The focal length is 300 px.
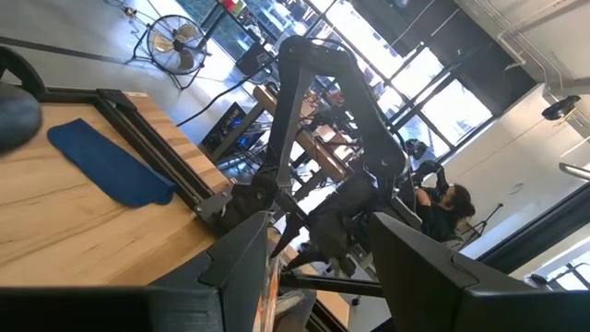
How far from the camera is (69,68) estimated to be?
2002 millimetres

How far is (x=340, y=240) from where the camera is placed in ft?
1.49

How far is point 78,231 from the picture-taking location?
0.40 metres

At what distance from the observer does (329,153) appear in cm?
181.7

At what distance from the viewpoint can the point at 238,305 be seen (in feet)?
0.22

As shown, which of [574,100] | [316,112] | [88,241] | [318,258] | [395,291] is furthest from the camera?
[574,100]

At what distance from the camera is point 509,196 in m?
3.80

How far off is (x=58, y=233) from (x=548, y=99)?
474.1cm

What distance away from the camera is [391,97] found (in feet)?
12.90

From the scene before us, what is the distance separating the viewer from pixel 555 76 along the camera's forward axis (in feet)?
11.33

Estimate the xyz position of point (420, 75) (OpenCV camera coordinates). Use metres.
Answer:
(1.592, -1.203, 3.817)

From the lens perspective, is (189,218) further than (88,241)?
Yes

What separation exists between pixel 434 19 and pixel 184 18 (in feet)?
9.66

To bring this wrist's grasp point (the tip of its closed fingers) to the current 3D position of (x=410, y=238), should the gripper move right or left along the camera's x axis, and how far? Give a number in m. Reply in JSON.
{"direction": "right", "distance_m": 0.021}

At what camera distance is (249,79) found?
4.02 metres

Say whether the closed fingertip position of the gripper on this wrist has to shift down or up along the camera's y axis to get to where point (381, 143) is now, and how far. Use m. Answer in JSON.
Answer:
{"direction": "up", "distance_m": 0.059}

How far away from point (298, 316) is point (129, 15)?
4066 millimetres

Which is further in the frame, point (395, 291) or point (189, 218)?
point (189, 218)

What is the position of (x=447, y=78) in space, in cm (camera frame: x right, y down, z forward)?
(189.4, -113.1, 372.7)

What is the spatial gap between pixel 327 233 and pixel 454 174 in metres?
4.04

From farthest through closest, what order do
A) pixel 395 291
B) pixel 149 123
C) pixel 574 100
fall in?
pixel 574 100
pixel 149 123
pixel 395 291

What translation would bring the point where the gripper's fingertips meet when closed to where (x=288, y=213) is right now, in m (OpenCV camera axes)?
(-0.024, 0.054, 0.381)

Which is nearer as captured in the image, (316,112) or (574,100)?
(316,112)

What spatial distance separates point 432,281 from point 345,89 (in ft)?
1.49

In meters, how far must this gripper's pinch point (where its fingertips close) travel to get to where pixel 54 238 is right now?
0.41

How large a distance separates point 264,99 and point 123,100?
4.044ft

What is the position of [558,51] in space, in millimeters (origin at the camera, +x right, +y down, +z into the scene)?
(2883, -1298, 3261)
